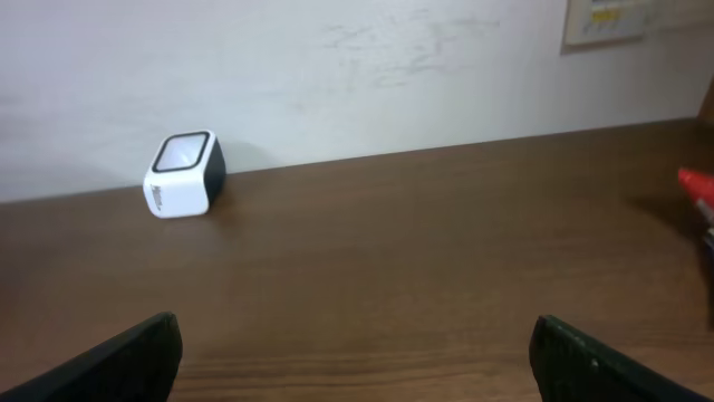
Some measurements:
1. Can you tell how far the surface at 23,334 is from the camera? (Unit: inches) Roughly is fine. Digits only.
14
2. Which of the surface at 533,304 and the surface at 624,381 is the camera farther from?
surface at 533,304
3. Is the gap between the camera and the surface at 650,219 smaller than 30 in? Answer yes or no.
yes
